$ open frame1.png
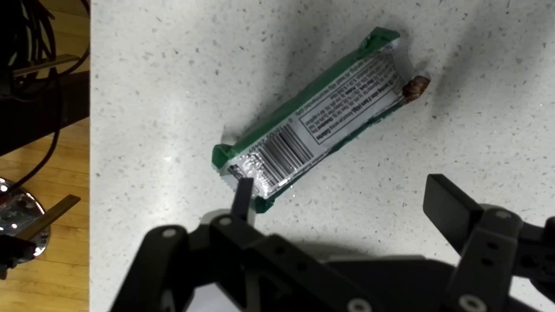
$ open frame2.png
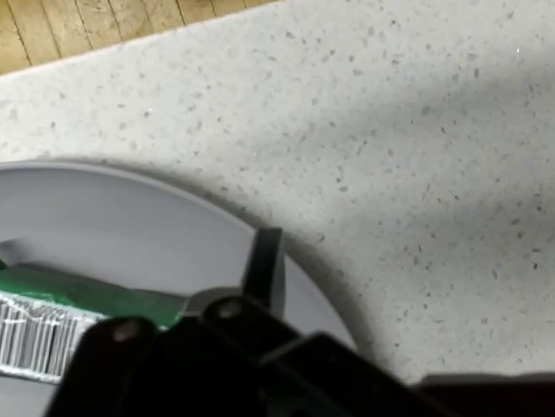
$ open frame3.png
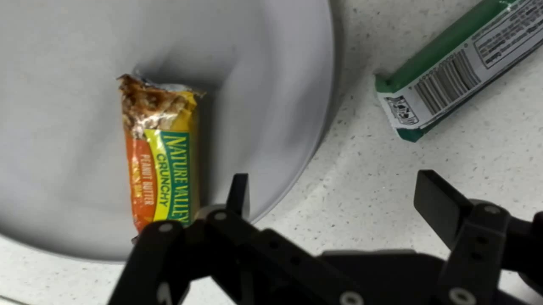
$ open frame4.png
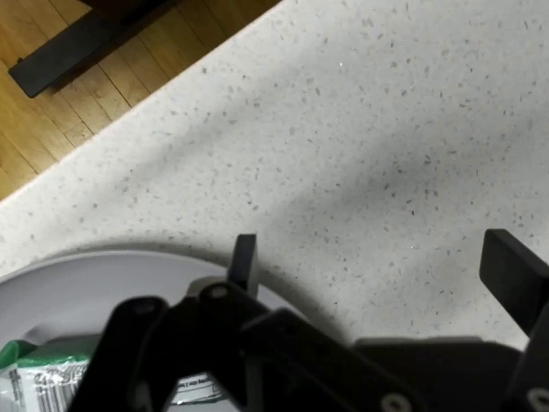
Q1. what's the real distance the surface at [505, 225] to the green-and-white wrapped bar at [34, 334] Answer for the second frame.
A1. It comes to 19.5 centimeters.

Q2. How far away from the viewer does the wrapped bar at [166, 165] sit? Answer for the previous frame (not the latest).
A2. Approximately 18.1 centimeters.

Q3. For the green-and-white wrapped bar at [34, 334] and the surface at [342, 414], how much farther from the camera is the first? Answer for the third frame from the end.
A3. About 16.1 centimeters.

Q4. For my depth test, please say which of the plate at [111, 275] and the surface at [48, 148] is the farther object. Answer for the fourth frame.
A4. The surface at [48, 148] is the farther one.

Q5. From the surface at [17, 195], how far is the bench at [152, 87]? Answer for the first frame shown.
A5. Best guess: 136.0 centimeters.

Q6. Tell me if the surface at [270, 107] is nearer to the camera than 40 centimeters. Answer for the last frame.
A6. Yes

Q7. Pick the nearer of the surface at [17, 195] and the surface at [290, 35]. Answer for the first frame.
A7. The surface at [290, 35] is the nearer one.

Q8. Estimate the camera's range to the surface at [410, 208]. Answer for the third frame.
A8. About 24.4 centimeters.

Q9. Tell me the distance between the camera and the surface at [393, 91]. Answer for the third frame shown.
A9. Maybe 18.4 centimeters.

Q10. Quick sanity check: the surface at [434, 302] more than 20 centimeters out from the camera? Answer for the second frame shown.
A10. Yes

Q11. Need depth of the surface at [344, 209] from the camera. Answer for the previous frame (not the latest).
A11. About 24.1 centimeters from the camera.

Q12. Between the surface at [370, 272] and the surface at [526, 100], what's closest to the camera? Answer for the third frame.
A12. Pretty sure it's the surface at [370, 272].

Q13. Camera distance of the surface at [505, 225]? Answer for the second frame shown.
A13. Approximately 24.2 centimeters.

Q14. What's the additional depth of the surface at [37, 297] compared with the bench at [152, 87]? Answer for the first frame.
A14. Around 115.7 centimeters deeper.

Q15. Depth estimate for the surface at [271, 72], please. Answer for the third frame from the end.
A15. It's about 23.0 centimeters away.

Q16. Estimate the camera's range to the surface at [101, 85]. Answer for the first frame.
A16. That's 18.9 centimeters.

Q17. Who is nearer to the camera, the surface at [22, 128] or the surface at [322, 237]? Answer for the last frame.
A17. It looks like the surface at [322, 237] is nearer.

